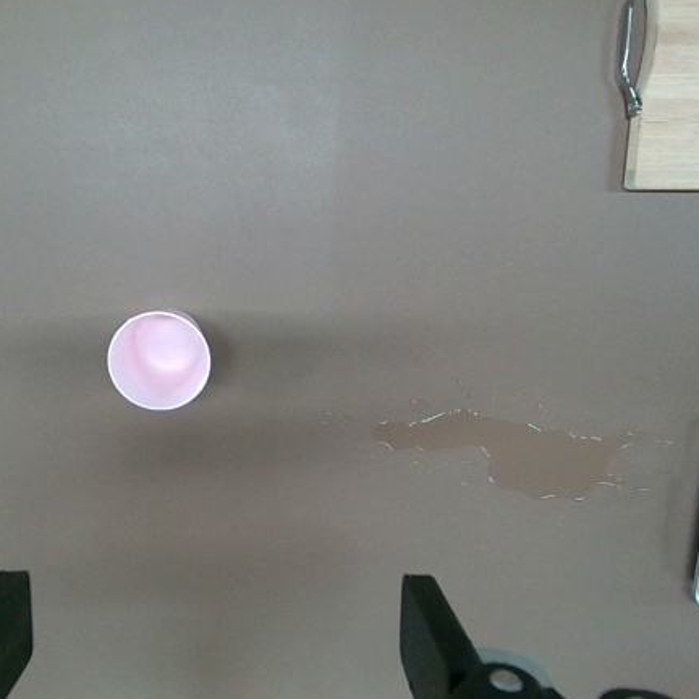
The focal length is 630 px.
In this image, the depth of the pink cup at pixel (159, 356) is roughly 0.547 m.
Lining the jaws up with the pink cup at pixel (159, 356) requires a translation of 0.077 m left and 0.024 m up.
